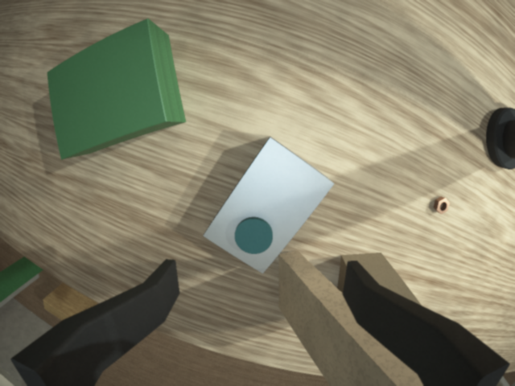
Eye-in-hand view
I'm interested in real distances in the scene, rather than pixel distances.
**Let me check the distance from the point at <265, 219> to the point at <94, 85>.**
Around 23.0 cm.

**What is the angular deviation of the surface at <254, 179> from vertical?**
Around 90°.

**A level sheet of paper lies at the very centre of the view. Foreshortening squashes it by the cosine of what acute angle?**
Around 15°.

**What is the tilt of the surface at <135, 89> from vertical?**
Around 90°.

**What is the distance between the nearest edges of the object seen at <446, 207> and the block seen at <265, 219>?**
Around 15.5 cm.

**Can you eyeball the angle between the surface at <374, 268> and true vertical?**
Around 0°.

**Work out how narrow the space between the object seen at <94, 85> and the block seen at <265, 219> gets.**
Around 8.8 cm.

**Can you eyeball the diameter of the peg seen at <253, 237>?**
Around 4.0 cm.

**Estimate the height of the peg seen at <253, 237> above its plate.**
Around 0.7 cm.

